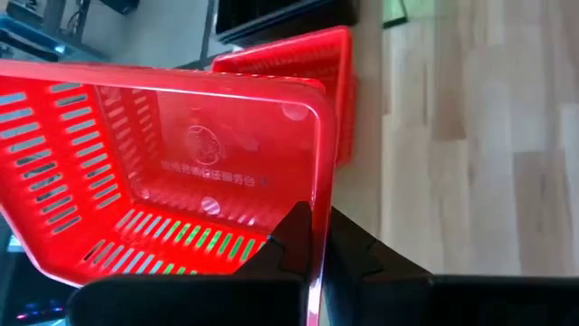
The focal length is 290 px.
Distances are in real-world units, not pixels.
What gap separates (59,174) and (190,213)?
70 mm

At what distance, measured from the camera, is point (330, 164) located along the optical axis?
0.077 meters

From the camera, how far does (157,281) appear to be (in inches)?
1.36

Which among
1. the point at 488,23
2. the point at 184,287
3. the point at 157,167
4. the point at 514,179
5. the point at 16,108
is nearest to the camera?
the point at 184,287

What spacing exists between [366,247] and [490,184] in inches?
13.27

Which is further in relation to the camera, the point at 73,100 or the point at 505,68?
the point at 505,68

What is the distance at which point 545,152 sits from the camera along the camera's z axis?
31.2cm

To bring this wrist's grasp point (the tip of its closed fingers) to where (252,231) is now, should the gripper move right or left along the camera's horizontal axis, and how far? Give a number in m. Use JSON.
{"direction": "left", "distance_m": 0.033}

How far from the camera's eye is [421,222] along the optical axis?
364mm

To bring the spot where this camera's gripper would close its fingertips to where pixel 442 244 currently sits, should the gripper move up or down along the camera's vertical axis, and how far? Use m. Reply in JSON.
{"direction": "down", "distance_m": 0.075}

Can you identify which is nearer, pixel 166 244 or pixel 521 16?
pixel 166 244

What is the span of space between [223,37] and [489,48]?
32.8 cm

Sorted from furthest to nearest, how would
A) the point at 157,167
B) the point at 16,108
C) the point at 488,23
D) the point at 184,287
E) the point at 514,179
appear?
1. the point at 488,23
2. the point at 514,179
3. the point at 157,167
4. the point at 16,108
5. the point at 184,287

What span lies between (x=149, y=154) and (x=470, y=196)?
34.2 cm

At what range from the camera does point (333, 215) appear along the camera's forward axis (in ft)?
0.298

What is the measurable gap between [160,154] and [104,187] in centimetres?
3.9

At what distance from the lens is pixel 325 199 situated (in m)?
0.081

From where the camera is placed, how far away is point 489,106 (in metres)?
0.350

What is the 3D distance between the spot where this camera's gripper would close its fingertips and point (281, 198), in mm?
50

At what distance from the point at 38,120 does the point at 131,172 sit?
5.4cm

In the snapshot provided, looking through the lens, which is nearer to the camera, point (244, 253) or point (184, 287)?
point (184, 287)

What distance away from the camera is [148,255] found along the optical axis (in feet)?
0.520

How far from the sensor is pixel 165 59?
7.402 ft

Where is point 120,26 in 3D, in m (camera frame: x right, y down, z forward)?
(-1.619, -1.314, 2.748)

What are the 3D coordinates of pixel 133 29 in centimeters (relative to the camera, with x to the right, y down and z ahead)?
(-142.4, -122.4, 261.4)

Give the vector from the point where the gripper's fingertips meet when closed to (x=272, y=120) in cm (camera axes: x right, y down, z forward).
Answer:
(-1.9, -4.1, 3.2)

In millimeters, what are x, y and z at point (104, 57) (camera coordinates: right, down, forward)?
(-1766, -1018, 2739)
